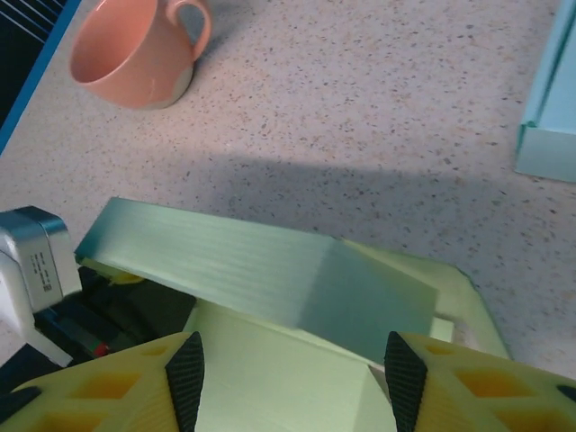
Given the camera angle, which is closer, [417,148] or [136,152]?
[417,148]

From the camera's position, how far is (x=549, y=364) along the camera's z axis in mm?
174

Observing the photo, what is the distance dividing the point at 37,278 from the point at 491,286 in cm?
23.2

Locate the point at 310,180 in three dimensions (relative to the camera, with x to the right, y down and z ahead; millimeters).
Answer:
(16, -30, 269)

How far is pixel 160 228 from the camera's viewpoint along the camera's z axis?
0.174 metres

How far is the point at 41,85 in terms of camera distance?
0.537 metres

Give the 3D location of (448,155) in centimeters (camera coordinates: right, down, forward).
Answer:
(10.4, -4.2, 22.8)

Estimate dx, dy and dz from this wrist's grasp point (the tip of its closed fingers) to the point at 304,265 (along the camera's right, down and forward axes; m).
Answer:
(0.005, -0.017, 0.045)

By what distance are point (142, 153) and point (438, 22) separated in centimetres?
30.0

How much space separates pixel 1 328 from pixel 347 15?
0.478 meters

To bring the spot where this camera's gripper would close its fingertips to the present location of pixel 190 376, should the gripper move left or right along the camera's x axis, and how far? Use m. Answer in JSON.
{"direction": "left", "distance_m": 0.025}

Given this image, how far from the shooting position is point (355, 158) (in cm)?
25.8

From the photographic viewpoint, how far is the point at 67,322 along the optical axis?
0.187 metres

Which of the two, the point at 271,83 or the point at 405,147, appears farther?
the point at 271,83

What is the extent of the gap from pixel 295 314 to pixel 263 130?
0.211m

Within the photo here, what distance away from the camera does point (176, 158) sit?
344mm

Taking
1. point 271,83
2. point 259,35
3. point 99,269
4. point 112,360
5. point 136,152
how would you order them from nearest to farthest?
point 112,360 < point 99,269 < point 271,83 < point 259,35 < point 136,152

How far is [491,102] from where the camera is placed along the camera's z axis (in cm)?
22.6

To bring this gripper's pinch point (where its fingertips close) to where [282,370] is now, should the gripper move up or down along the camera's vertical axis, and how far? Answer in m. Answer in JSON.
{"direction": "down", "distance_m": 0.063}

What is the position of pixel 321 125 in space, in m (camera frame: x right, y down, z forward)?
(0.026, -0.075, 0.280)

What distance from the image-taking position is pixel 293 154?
28.3 centimetres

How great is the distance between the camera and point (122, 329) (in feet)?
0.660

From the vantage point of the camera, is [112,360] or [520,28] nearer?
[112,360]

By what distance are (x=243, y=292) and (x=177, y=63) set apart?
0.905 feet

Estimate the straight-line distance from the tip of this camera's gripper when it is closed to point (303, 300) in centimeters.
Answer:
3.8

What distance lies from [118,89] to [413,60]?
25.3cm

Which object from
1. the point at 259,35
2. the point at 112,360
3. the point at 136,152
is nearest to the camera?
the point at 112,360
